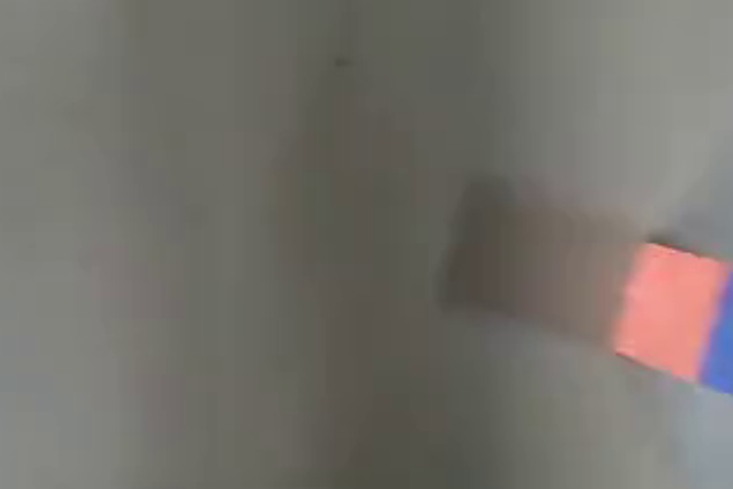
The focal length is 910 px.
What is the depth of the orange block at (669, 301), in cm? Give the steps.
True size ≈ 6.2 cm
Opposite edges: (650, 365), (685, 253)
Size in the image = sqrt((685 - 650)^2 + (365 - 253)^2) = 117 px
Depth = focal length * true size / size in the image = 910 * 6.2 / 117 = 48.2 cm
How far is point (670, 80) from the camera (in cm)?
48.4
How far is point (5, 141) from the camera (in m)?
0.382
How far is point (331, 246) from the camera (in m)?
0.440
